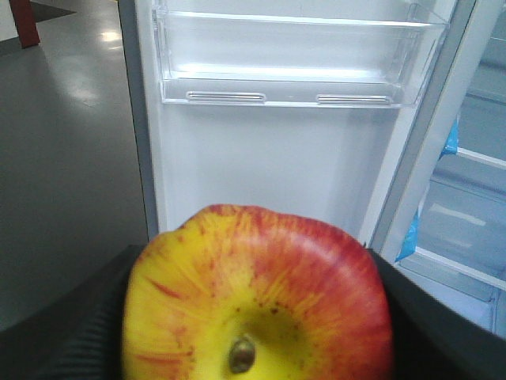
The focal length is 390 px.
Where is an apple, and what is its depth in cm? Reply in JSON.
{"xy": [248, 293], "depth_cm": 8.4}
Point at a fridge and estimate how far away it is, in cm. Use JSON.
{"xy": [352, 115], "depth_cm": 50.8}
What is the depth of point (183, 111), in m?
0.48
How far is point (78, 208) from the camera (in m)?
1.89
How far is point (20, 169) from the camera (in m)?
2.13
